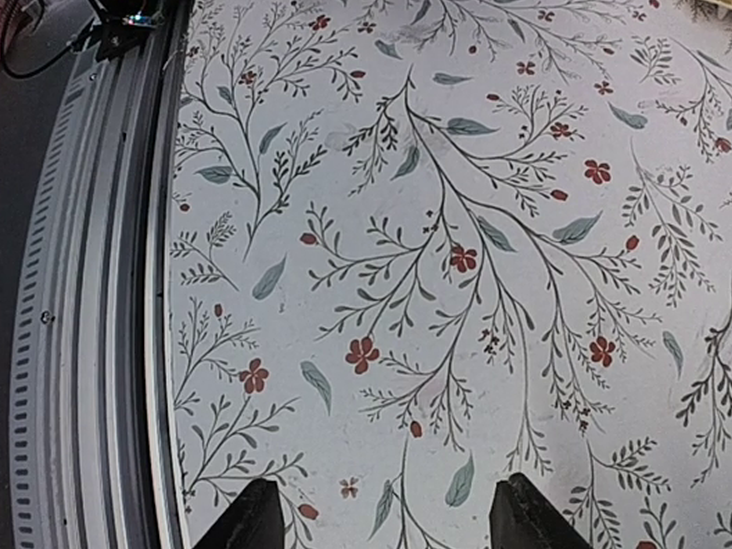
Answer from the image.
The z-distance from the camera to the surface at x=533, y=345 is 22.2 cm.
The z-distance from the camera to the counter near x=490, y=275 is 24.1 cm.
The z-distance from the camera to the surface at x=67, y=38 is 50.5 cm.
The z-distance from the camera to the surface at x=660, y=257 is 21.9 cm.
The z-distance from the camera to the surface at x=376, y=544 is 20.6 cm.
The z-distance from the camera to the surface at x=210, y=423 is 25.1 cm.
